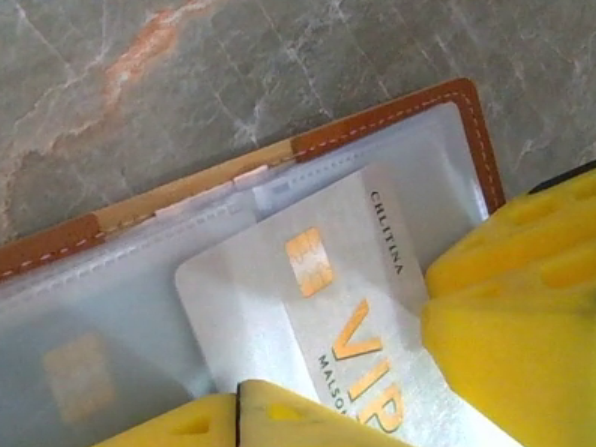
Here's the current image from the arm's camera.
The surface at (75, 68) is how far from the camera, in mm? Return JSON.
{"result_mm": 93}
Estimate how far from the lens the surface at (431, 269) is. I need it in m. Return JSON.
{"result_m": 0.132}
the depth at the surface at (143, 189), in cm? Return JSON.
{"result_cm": 10.0}
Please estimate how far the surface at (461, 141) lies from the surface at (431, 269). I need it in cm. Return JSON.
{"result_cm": 3.6}
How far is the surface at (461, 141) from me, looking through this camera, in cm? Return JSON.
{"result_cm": 14.9}
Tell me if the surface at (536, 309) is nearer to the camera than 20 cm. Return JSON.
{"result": true}
